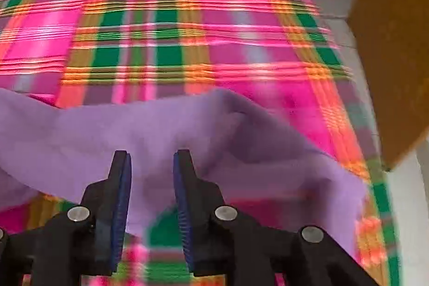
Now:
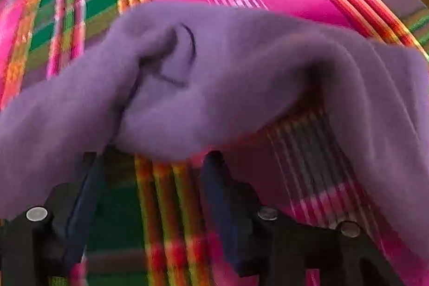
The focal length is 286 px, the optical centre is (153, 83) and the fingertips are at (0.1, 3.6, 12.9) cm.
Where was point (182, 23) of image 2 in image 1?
[250, 120]
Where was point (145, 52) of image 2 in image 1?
[227, 130]
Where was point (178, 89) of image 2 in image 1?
[242, 161]
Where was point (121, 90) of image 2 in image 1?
[210, 151]
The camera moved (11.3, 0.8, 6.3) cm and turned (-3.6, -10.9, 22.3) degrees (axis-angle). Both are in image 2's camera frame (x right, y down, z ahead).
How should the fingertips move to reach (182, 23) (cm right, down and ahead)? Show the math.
Match in image 1: (250, 120)
Lens distortion: small
Corrected for the turn = (250, 120) rotated by (3.6, 10.9, -22.3) degrees = (318, 51)
Parallax in x = 318 - 182 = 136 px
Pixels from centre = 318 - 153 = 165 px
Depth = (focal length * move right - pixels from centre * move ahead) / parallax = (286 * 11.3 - 165 * 6.3) / 136 = (3231.8 - 1039.5) / 136 = 2192.3 / 136 = 16.1 cm
Right of the camera = (x - centre x) * depth / focal length = (182 - 153) * 16.1 / 286 = 1.6 cm
Down from the camera = (y - centre y) * depth / focal length = (23 - 83) * 16.1 / 286 = -3.4 cm
From the fingertips = (right, down, depth) - fingertips = (1.6, -3.4, 16.1) - (0.1, 3.6, 12.9) = (1.5, -7.0, 3.2) cm
Between the fingers? no
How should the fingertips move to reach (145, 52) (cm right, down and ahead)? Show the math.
Match in image 1: (227, 130)
Lens distortion: small
Corrected for the turn = (227, 130) rotated by (3.6, 10.9, -22.3) degrees = (297, 70)
Parallax in x = 297 - 145 = 152 px
Pixels from centre = 297 - 153 = 144 px
Depth = (focal length * move right - pixels from centre * move ahead) / parallax = (286 * 11.3 - 144 * 6.3) / 152 = (3231.8 - 907.2) / 152 = 2324.6 / 152 = 15.3 cm
Right of the camera = (x - centre x) * depth / focal length = (145 - 153) * 15.3 / 286 = -0.4 cm
Down from the camera = (y - centre y) * depth / focal length = (52 - 83) * 15.3 / 286 = -1.7 cm
From the fingertips = (right, down, depth) - fingertips = (-0.4, -1.7, 15.3) - (0.1, 3.6, 12.9) = (-0.5, -5.3, 2.4) cm
Between the fingers? no
